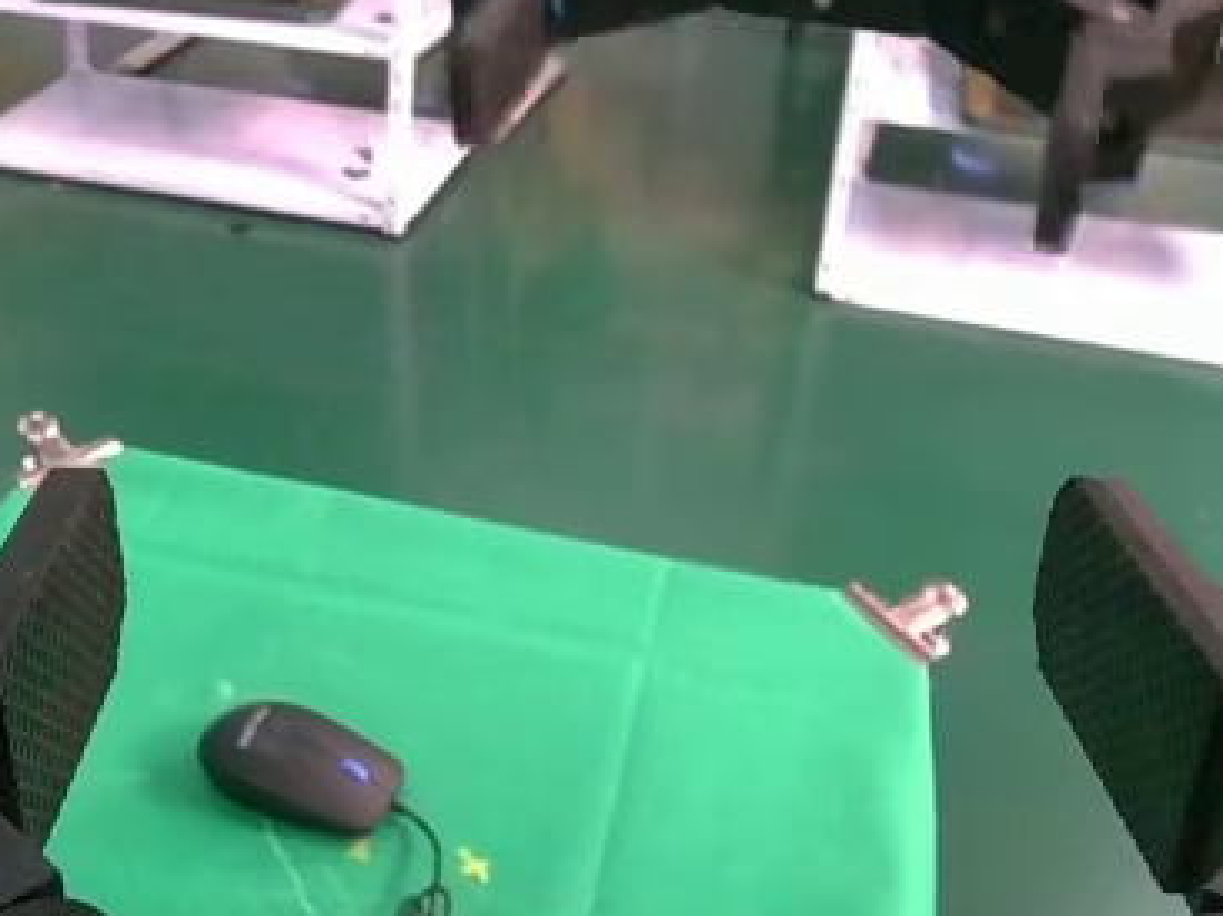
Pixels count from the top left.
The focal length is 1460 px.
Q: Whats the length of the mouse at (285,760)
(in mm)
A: 97 millimetres
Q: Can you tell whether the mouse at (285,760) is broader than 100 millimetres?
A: Nope
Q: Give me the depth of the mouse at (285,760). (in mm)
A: 704 millimetres
